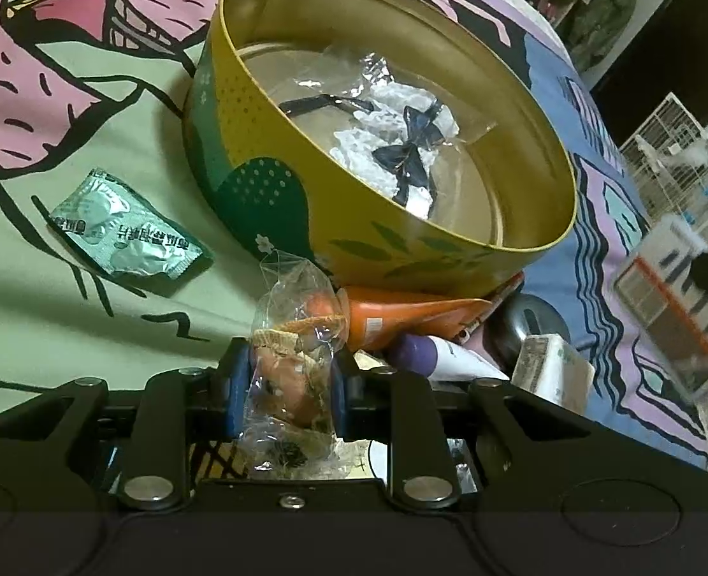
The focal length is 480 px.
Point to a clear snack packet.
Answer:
[289,382]

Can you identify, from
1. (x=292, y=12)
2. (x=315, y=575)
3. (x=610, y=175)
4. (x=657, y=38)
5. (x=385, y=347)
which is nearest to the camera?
(x=315, y=575)

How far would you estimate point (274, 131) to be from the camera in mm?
200

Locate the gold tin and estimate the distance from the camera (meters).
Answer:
(358, 243), 0.221 meters

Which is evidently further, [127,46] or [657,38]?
[657,38]

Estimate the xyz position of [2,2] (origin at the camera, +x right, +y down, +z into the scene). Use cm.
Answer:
(-24.9, -20.1, 22.2)

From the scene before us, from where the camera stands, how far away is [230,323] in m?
0.210

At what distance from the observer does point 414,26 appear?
368mm

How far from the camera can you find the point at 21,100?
203mm

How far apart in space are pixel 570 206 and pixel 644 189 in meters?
1.907

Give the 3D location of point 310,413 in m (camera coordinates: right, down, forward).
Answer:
(-0.011, 0.035, 0.127)

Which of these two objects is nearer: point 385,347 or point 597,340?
point 385,347

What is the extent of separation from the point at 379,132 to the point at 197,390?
11.29 inches

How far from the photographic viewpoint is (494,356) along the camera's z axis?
29.8cm

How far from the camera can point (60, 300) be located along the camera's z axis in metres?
0.165

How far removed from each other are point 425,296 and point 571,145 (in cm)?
40.7

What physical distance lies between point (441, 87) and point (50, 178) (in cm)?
32.6

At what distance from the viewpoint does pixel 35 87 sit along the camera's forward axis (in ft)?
0.681

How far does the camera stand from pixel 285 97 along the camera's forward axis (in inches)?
12.60
